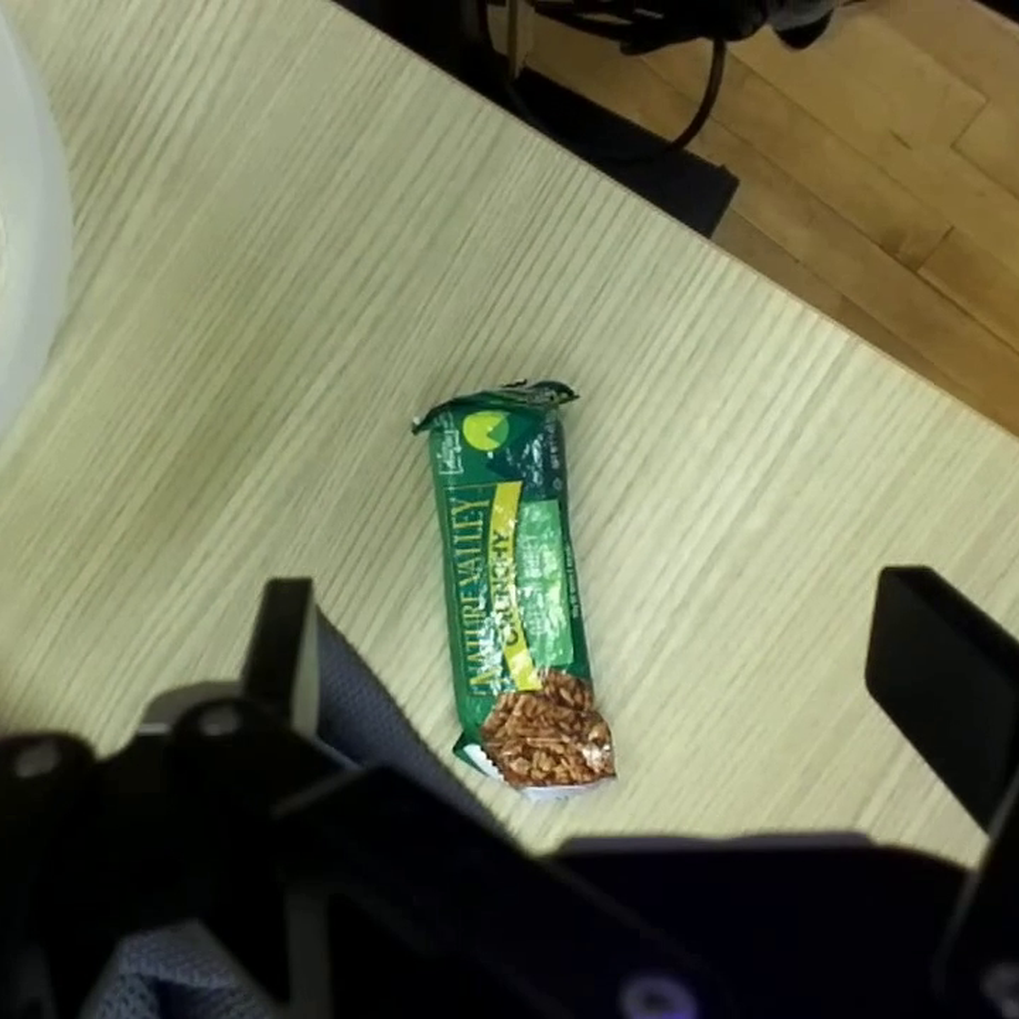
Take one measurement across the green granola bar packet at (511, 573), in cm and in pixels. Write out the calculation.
True size ≈ 13.2 cm
Opposite edges: (492, 389), (535, 797)
Size in the image = √((535 - 492)² + (797 - 389)²) = 410 px
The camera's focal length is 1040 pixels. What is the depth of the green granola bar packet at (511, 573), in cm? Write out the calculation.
Distance = focal length · true size / size in the image = 1040 · 13.2 / 410 = 33.5 cm
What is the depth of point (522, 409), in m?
0.328
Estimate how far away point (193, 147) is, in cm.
34.5
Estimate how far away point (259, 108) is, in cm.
34.4
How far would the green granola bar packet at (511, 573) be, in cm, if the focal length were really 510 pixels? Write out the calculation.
Distance = focal length · true size / size in the image = 510 · 13.2 / 410 = 16.4 cm
